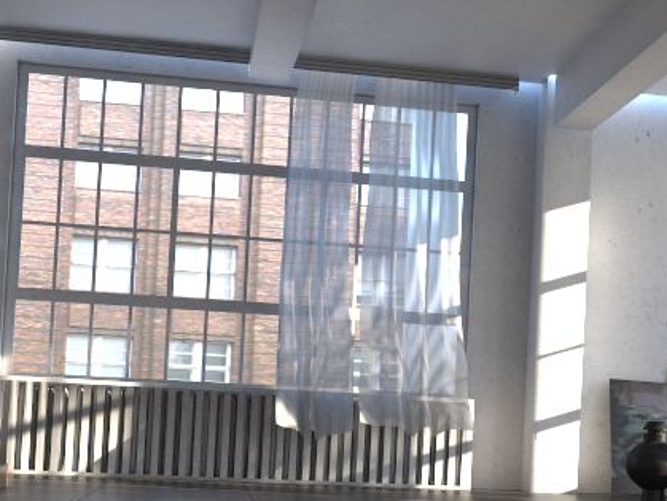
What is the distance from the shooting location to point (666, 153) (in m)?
14.0

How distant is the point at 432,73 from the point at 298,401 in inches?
133

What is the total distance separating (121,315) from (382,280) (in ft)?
7.91

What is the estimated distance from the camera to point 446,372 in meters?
12.8

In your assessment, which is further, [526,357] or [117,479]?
[526,357]

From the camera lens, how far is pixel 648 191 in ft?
45.7

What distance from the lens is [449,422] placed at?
12.5m

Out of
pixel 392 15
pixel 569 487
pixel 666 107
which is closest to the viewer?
pixel 392 15

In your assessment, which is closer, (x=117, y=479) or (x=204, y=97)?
(x=117, y=479)

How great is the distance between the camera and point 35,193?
1336cm

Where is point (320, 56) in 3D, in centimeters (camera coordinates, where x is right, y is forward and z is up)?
(-10, 1343, 179)

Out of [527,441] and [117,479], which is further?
[527,441]

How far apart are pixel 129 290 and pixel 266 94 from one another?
2.24 metres

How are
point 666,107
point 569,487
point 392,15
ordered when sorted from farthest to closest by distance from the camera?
point 666,107 → point 569,487 → point 392,15

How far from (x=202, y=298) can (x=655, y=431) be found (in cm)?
475

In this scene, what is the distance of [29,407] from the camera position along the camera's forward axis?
12.8 meters

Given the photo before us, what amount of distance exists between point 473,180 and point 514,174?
42 cm

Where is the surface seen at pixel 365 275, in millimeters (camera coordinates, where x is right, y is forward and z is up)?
(300, 13267, -240)

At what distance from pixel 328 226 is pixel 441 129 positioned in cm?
142

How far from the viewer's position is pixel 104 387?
12884 mm

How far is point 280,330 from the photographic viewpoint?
13088 mm

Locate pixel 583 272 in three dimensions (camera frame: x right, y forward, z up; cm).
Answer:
(239, 1338, -20)

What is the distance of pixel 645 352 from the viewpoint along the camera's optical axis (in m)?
13.7
